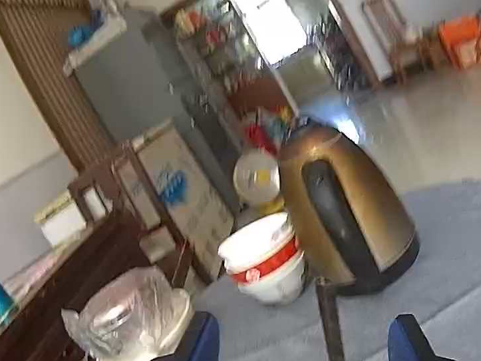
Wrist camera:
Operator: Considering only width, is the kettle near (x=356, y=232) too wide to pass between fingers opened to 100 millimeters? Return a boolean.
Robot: True
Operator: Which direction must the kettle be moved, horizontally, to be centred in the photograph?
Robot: Left
